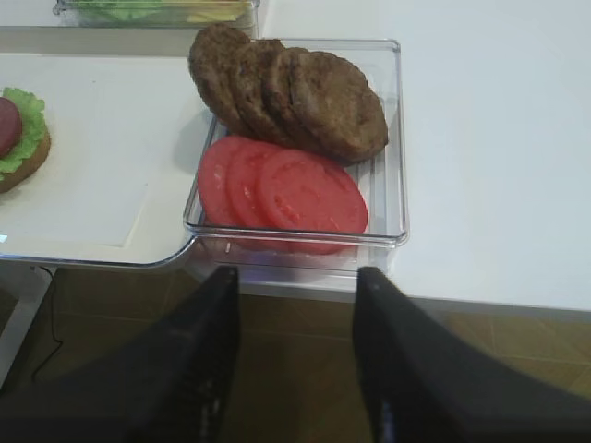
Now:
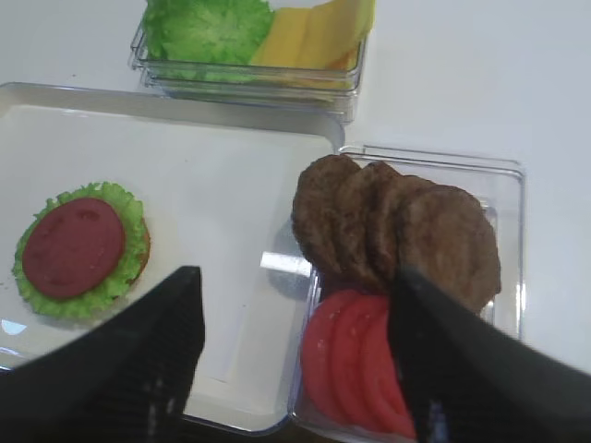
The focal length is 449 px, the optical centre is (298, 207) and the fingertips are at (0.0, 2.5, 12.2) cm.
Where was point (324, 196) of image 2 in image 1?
[221, 50]
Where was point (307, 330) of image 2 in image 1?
[204, 161]
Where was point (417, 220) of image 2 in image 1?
[306, 64]
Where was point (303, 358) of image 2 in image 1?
[199, 184]
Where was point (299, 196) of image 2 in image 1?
[196, 42]
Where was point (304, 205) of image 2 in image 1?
[200, 47]
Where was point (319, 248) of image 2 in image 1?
[215, 86]
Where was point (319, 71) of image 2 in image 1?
out of view
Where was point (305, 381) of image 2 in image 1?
[201, 201]
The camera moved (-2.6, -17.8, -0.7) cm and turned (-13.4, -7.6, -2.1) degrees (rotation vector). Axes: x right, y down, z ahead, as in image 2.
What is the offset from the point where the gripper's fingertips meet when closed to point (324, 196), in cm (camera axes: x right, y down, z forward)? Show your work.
Match in image 1: (221, 50)
Lens distortion: small
With the camera's turn undone = (221, 50) rotated by (13.4, 7.6, 2.1) degrees = (284, -80)
Parallax in y = -80 - 196 = -276 px
Pixels from centre = -80 - 207 = -287 px
Depth = (focal length · move down - pixels from centre · move ahead) / parallax = (449 · (-17.8) - (-287) · (-0.7)) / (-276) = (-7992.2 - 200.9) / (-276) = -8193.1 / (-276) = 29.7 cm
Right of the camera = (x - centre x) · depth / focal length = (324 - 298) · 29.7 / 449 = 1.7 cm
Down from the camera = (y - centre y) · depth / focal length = (196 - 207) · 29.7 / 449 = -0.7 cm
From the fingertips = (right, down, depth) - fingertips = (1.7, -0.7, 29.7) - (0.0, 2.5, 12.2) = (1.7, -3.2, 17.5) cm
Between the fingers? no
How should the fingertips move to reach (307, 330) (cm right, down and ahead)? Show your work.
Match in image 1: (204, 161)
Lens distortion: small
With the camera's turn undone = (204, 161) rotated by (13.4, 7.6, 2.1) degrees = (266, 50)
Parallax in y = 50 - 330 = -280 px
Pixels from centre = 50 - 207 = -157 px
Depth = (focal length · move down - pixels from centre · move ahead) / parallax = (449 · (-17.8) - (-157) · (-0.7)) / (-280) = (-7992.2 - 109.9) / (-280) = -8102.1 / (-280) = 28.9 cm
Right of the camera = (x - centre x) · depth / focal length = (307 - 298) · 28.9 / 449 = 0.6 cm
Down from the camera = (y - centre y) · depth / focal length = (330 - 207) · 28.9 / 449 = 7.9 cm
From the fingertips = (right, down, depth) - fingertips = (0.6, 7.9, 28.9) - (0.0, 2.5, 12.2) = (0.6, 5.4, 16.7) cm
Between the fingers? no
